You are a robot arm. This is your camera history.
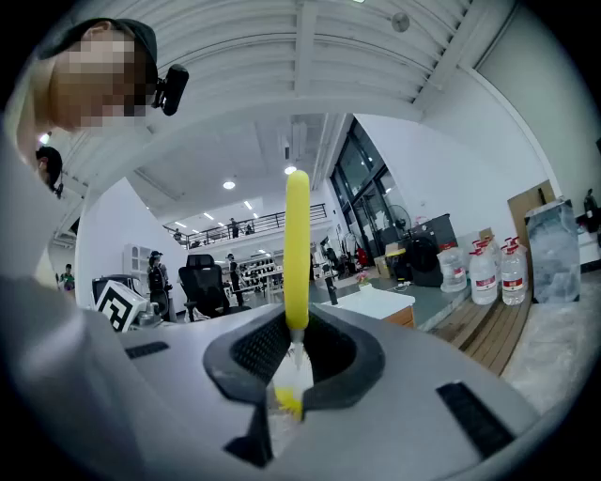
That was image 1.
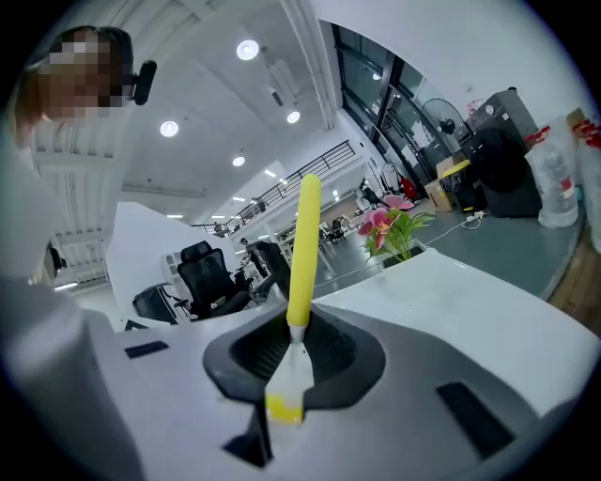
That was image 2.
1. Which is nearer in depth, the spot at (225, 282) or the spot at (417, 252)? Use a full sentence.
The nearer to the camera, of the spot at (225, 282) and the spot at (417, 252), is the spot at (417, 252).
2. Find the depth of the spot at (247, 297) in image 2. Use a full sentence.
Seen from the camera, the spot at (247, 297) in image 2 lies at a depth of 1.07 m.
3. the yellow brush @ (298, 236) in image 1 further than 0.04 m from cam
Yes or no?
Yes.
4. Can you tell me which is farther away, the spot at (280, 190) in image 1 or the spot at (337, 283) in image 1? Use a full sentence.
Ranking the spot at (280, 190) in image 1 and the spot at (337, 283) in image 1 by depth, the farther comes out as the spot at (280, 190) in image 1.
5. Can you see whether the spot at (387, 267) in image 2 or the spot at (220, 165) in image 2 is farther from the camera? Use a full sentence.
Of the two, the spot at (387, 267) in image 2 and the spot at (220, 165) in image 2, the farther is the spot at (220, 165) in image 2.
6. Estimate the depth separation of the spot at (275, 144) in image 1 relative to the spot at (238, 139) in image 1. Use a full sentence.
The depth gap between the spot at (238, 139) in image 1 and the farther spot at (275, 144) in image 1 is 0.61 m.
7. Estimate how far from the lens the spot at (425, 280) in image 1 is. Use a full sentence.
Along the camera's viewing axis, the spot at (425, 280) in image 1 is 1.53 m out.
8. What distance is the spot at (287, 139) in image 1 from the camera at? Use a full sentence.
The range from the camera to the spot at (287, 139) in image 1 is 4.41 m.
